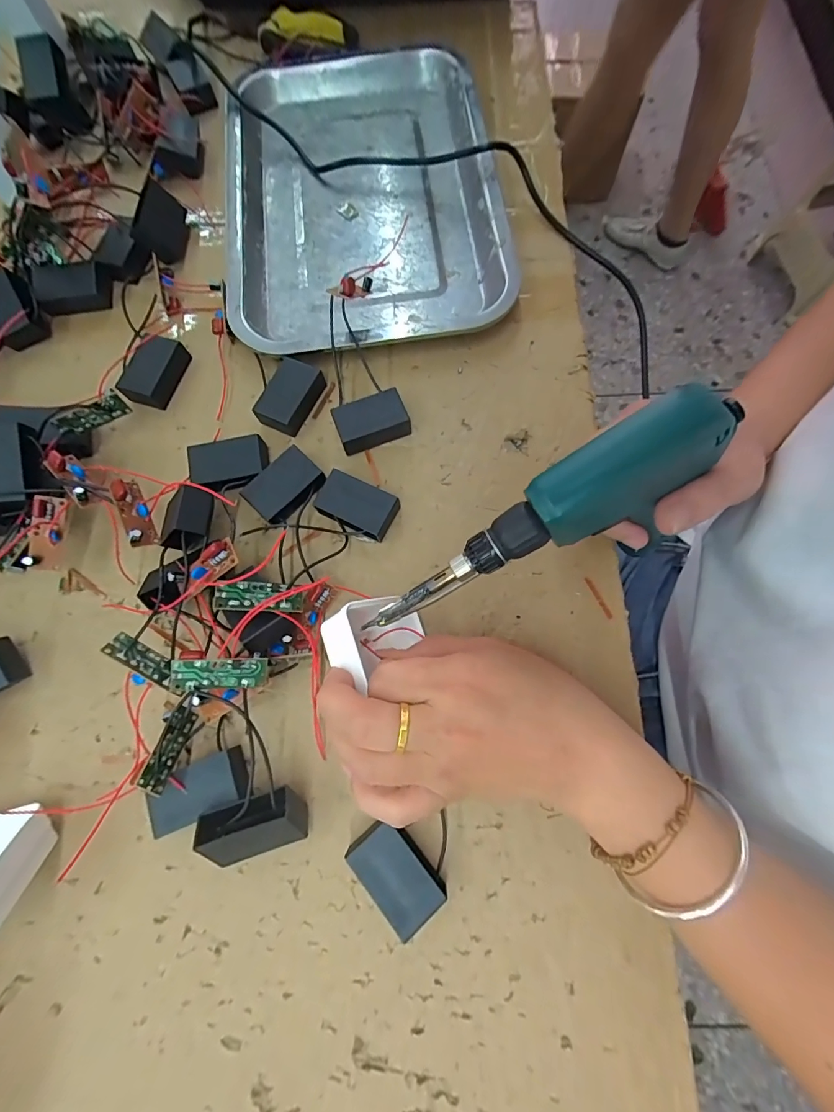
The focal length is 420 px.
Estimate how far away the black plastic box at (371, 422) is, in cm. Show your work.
Edge pixels: (337, 433), (405, 408)
Actual size ≈ 4.9 cm
Size in the image = √((405 − 337)² + (433 − 408)²) = 72 px
Distance = focal length × actual size ÷ size in the image = 420 × 4.9 ÷ 72 = 28.6 cm
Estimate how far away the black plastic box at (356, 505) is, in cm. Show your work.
Edge pixels: (320, 487), (392, 522)
Actual size ≈ 5.2 cm
Size in the image = √((392 − 320)² + (522 − 487)²) = 80 px
Distance = focal length × actual size ÷ size in the image = 420 × 5.2 ÷ 80 = 27.3 cm
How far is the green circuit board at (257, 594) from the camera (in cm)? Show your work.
Edge pixels: (213, 595), (304, 597)
Actual size ≈ 4.9 cm
Size in the image = √((304 − 213)² + (597 − 595)²) = 91 px
Distance = focal length × actual size ÷ size in the image = 420 × 4.9 ÷ 91 = 22.6 cm
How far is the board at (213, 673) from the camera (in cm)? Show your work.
Edge pixels: (170, 676), (268, 674)
Actual size ≈ 5.1 cm
Size in the image = √((268 − 170)² + (676 − 674)²) = 98 px
Distance = focal length × actual size ÷ size in the image = 420 × 5.1 ÷ 98 = 21.9 cm
